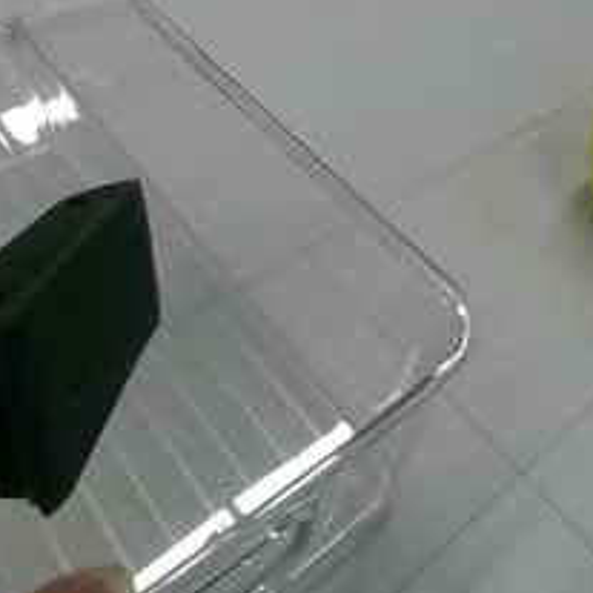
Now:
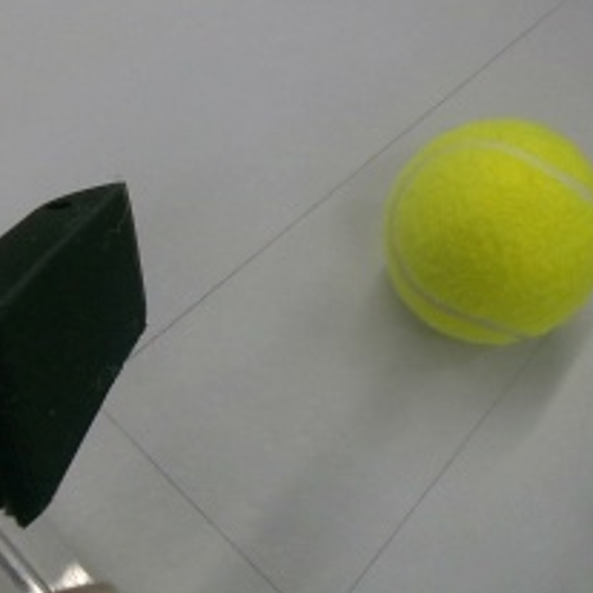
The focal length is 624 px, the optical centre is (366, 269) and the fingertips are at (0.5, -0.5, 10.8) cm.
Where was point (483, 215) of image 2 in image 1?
out of view
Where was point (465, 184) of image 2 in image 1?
out of view
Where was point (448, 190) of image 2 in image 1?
out of view
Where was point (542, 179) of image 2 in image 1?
out of view
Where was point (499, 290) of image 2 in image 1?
out of view
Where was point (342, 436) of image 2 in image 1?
[542, 316]
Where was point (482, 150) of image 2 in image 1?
out of view
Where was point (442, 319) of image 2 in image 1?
out of view
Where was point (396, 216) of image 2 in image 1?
out of view
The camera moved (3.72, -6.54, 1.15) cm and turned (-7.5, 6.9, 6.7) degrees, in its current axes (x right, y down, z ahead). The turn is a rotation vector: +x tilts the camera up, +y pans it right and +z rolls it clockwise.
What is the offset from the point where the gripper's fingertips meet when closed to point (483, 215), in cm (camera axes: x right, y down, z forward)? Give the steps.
Same point in image 1: out of view, so can't triangulate
Estimated depth ≈ 16.0 cm
Right of the camera = (x - centre x) * depth / focal length = (483 - 366) * 16.0 / 624 = 3.0 cm
Down from the camera = (y - centre y) * depth / focal length = (215 - 269) * 16.0 / 624 = -1.4 cm
Offset = (right, down, depth) - fingertips = (3.0, -1.4, 16.0) - (0.5, -0.5, 10.8) = (2.5, -0.9, 5.2) cm
Between the fingers? no
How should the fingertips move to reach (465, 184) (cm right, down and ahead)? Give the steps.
Same point in image 1: out of view, so can't triangulate
Estimated depth ≈ 16.3 cm
Right of the camera = (x - centre x) * depth / focal length = (465 - 366) * 16.3 / 624 = 2.6 cm
Down from the camera = (y - centre y) * depth / focal length = (184 - 269) * 16.3 / 624 = -2.2 cm
Offset = (right, down, depth) - fingertips = (2.6, -2.2, 16.3) - (0.5, -0.5, 10.8) = (2.1, -1.7, 5.5) cm
Between the fingers? no
